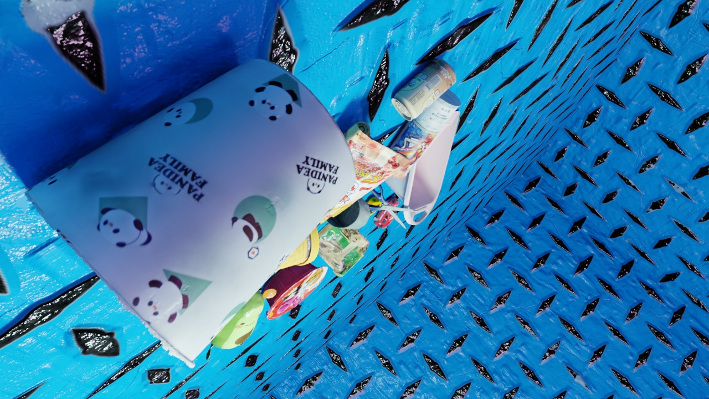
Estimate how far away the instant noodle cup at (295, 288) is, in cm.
128.6
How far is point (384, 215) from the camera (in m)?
1.468
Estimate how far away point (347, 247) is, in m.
1.224
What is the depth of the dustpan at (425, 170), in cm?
125.5
